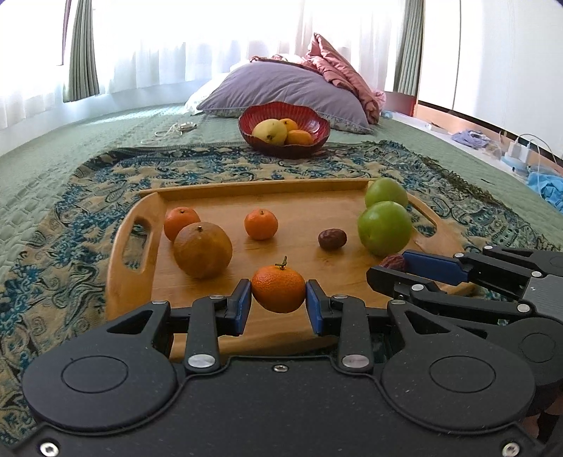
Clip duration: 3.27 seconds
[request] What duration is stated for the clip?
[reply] The stated clip duration is 3.27 seconds.
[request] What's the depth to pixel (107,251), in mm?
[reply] Roughly 250 millimeters.
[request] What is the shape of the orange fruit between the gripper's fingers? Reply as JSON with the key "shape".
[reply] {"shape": "round"}
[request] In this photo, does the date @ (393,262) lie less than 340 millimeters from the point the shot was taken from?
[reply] Yes
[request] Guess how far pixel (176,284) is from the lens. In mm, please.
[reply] The depth is 216 millimeters.
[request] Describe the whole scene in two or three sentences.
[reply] A black gripper reaches over a tray of assorted fruit that rests on a dark patterned cloth on a bed. Behind the tray are a red bowl with more fruit, a grey pillow and a pinkish-red cloth. Bright windows with sheer white curtains fill the background.
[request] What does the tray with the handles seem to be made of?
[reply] The tray seems to be made of wood.
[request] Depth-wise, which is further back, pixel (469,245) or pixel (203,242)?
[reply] It would be pixel (469,245).
